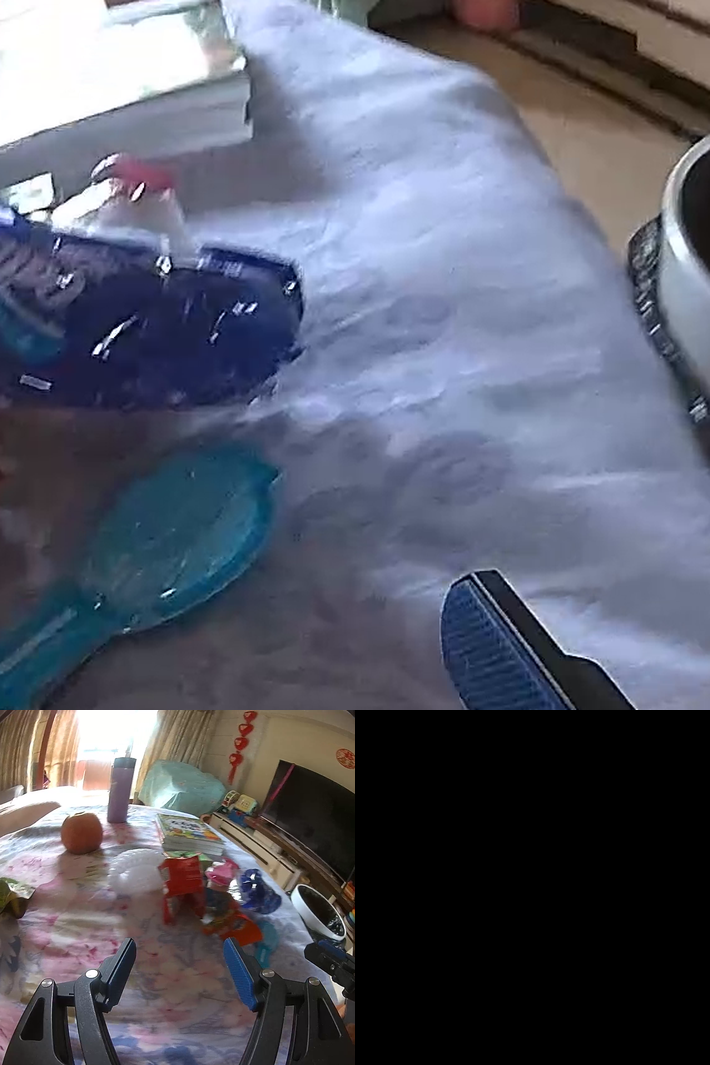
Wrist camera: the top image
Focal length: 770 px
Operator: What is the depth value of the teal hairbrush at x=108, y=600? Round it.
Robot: 0.16 metres.
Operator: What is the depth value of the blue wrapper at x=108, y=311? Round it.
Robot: 0.17 metres.
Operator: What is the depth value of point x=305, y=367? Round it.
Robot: 0.21 metres.
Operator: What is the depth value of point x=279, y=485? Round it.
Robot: 0.19 metres.
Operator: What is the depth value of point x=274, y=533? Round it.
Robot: 0.18 metres.
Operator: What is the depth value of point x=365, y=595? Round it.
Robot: 0.16 metres.
